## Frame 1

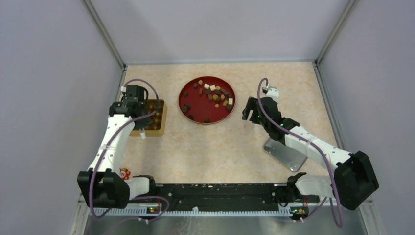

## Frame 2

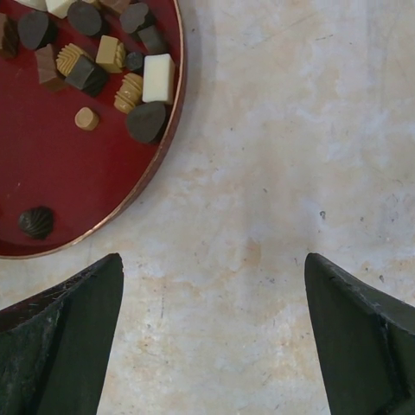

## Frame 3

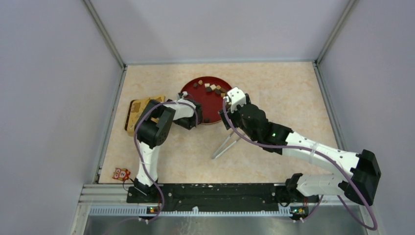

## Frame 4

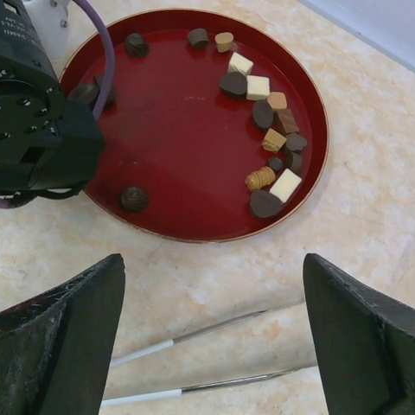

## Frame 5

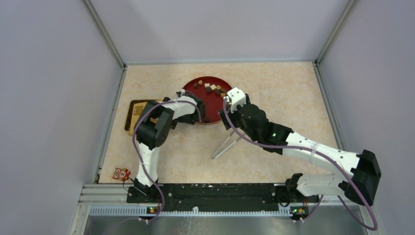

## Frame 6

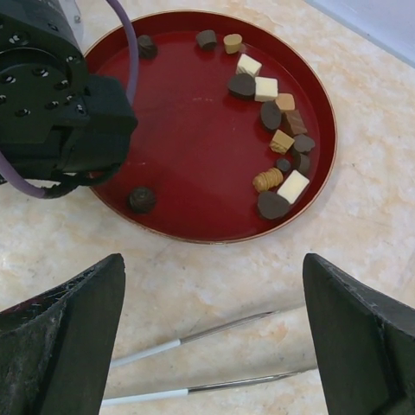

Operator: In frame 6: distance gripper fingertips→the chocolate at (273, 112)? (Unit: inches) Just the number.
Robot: 12.6
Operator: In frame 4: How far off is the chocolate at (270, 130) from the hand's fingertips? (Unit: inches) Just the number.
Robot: 11.9
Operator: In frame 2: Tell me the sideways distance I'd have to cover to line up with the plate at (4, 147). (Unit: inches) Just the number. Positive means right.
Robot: -7.9
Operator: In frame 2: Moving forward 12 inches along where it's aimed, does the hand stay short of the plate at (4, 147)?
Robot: no
